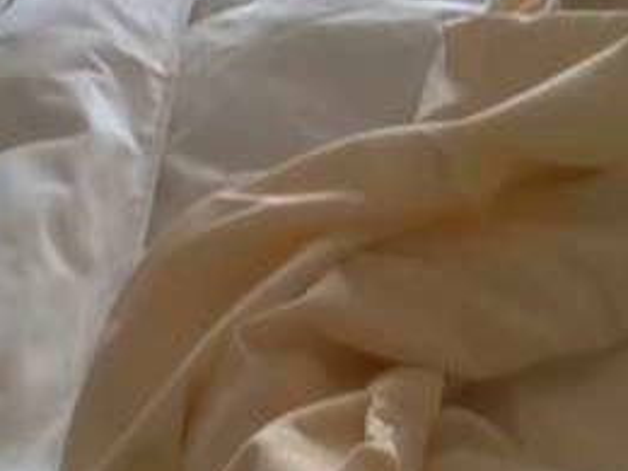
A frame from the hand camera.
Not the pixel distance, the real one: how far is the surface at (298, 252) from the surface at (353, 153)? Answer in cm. I get 4.5 centimetres.
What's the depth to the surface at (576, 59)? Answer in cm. 43.5 centimetres or so.
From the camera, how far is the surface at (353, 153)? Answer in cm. Roughly 34.8 centimetres from the viewpoint.
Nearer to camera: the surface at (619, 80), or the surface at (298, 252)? The surface at (298, 252), it seems.
